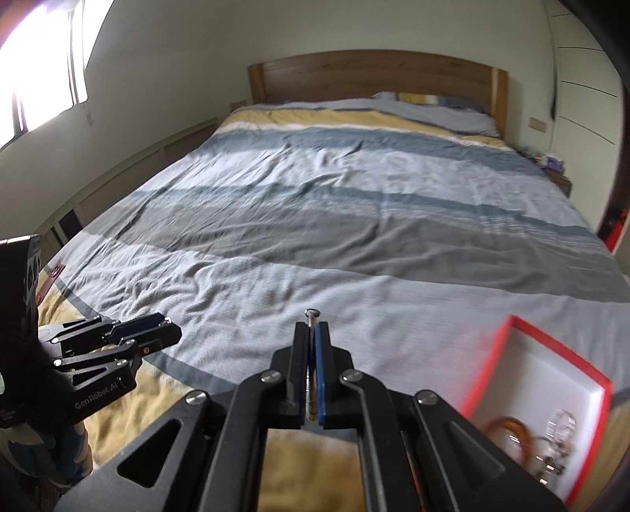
What distance separates the point at [287, 371] from the camera?
A. 50 mm B. 30 mm C. 18 mm D. 84 mm

D

distance from camera to the point at [416, 120]?
A. 2881 mm B. 618 mm C. 1032 mm D. 1725 mm

C

Distance of the point at [369, 104] from the lens?
A. 251 mm B. 1119 mm C. 530 mm

B

So how far away from us is the point at [149, 163] in this picture?
A. 641 mm B. 1294 mm C. 5272 mm D. 2611 mm

B

More than 200 mm between the camera and the point at [338, 288]?
A. No B. Yes

B

Does the point at [223, 115] fall at a range of less than 900 mm from the camera?
A. No B. Yes

A

How far away does the point at [199, 227] sit from the point where this was shot?
A. 451 mm B. 821 mm C. 247 mm

A

